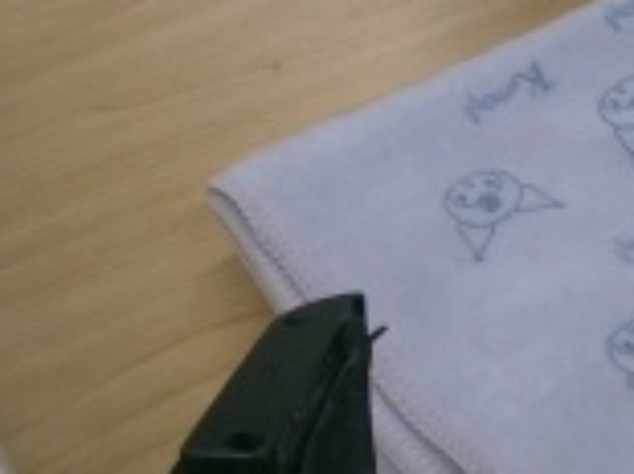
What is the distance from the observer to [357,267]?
20.8 centimetres

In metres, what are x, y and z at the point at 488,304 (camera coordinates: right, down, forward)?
(0.039, 0.015, 0.198)

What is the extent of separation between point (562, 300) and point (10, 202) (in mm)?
161

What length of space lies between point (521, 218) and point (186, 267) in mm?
92

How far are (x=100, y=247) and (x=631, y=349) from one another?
14.6 centimetres

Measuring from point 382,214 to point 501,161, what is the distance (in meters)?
0.04

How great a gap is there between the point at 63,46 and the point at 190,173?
79mm

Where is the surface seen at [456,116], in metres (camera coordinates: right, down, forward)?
(0.037, -0.032, 0.236)

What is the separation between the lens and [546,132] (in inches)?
9.11

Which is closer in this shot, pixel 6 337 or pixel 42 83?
pixel 6 337

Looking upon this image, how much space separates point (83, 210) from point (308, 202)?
0.08 meters

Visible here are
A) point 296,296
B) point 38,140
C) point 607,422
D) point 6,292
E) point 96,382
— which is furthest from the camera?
point 38,140

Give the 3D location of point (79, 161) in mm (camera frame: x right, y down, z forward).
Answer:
(-67, -21, 282)

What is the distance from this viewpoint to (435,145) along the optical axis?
23.1cm

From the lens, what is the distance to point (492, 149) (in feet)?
0.76

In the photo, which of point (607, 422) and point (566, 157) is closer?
point (607, 422)

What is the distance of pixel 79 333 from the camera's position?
23.9cm

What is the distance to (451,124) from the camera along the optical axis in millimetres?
234

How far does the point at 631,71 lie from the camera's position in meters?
0.24

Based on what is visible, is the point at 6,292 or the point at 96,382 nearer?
the point at 96,382

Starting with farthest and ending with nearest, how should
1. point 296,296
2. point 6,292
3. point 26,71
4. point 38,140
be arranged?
point 26,71
point 38,140
point 6,292
point 296,296

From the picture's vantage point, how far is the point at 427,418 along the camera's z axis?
17.8 cm

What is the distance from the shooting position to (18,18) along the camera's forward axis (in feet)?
1.10
